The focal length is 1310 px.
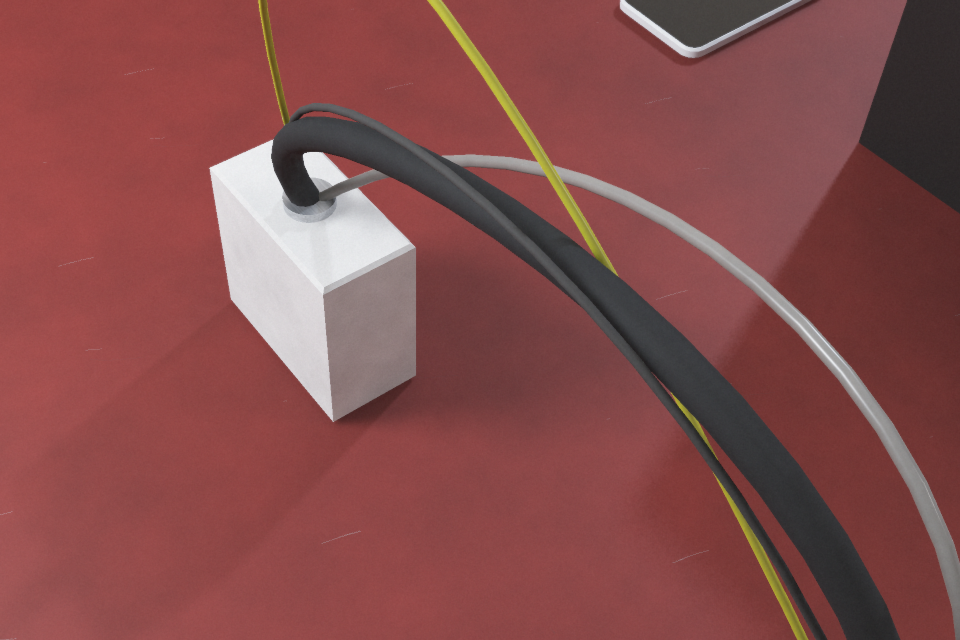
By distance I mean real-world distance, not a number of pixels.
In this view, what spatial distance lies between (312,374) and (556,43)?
12.86 inches

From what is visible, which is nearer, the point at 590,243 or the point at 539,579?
the point at 590,243

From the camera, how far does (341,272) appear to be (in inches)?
23.01

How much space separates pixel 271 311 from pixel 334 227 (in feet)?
0.237

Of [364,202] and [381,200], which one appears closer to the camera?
[364,202]

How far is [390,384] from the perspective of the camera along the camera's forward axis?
66.2 cm

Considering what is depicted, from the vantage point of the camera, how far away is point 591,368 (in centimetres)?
68.1

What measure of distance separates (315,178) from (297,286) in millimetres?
54

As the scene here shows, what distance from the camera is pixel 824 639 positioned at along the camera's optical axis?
374 mm

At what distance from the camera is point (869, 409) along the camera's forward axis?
0.373 meters

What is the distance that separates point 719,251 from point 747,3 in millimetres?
507

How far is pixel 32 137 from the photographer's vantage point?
78.0cm

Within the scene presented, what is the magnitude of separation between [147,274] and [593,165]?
0.268 meters

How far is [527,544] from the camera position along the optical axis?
0.612 metres

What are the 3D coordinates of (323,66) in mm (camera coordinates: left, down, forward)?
(100, -162, 833)

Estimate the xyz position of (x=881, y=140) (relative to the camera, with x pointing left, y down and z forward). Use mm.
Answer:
(-242, -108, 789)

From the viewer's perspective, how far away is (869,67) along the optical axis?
2.799 feet

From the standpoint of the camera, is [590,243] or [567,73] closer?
[590,243]

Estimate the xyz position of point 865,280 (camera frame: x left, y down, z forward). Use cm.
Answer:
(-21.5, -2.2, 73.0)

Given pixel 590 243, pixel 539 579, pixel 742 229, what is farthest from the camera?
pixel 742 229

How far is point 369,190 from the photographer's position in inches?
29.97

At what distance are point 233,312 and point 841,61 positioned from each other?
0.434 metres

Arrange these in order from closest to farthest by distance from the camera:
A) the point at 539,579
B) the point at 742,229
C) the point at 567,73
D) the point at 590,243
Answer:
the point at 590,243
the point at 539,579
the point at 742,229
the point at 567,73
